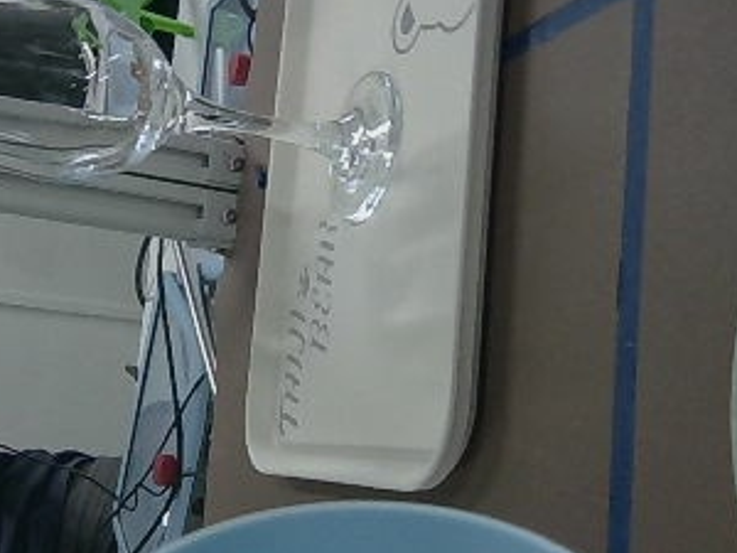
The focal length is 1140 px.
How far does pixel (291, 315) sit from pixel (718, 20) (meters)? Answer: 0.310 m
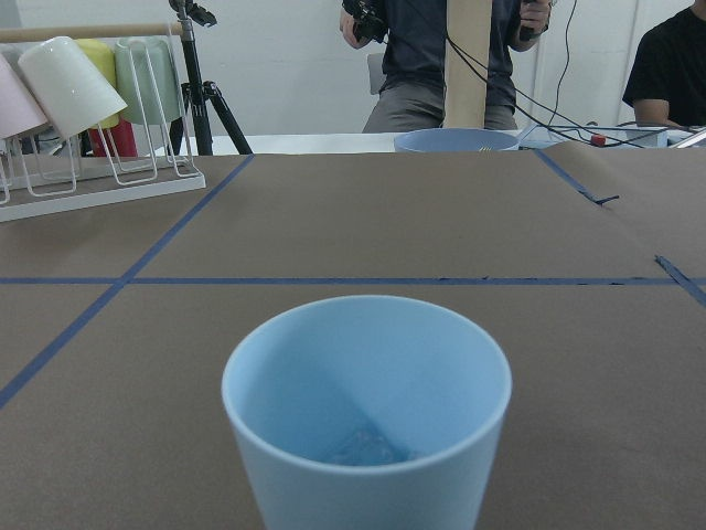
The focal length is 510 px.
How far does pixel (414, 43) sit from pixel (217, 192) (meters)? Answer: 1.211 m
